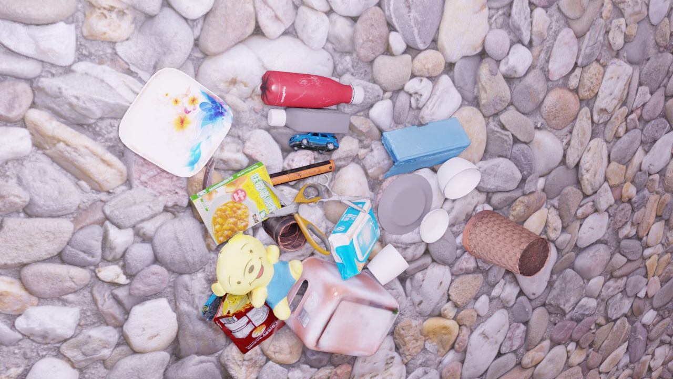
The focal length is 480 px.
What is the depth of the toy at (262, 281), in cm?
106.9
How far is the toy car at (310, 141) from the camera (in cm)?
111.5
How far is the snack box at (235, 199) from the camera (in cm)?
105.2
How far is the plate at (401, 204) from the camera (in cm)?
130.7
